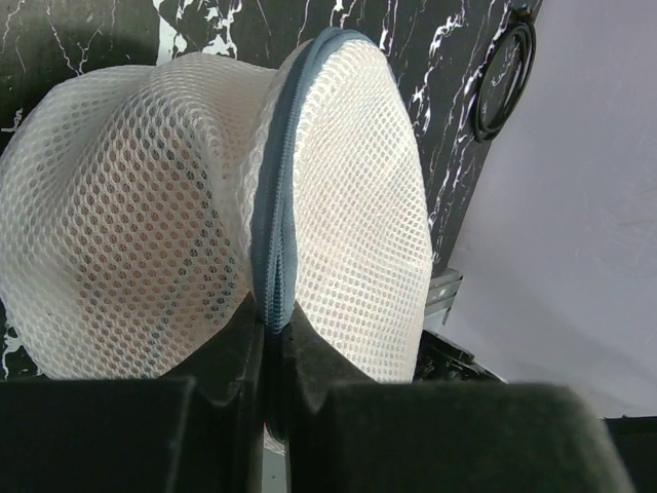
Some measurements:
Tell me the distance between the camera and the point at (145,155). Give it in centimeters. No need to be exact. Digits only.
14

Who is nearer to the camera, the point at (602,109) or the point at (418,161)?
point at (418,161)

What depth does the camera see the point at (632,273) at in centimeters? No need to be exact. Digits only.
61

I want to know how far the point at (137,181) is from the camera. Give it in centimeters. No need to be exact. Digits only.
14

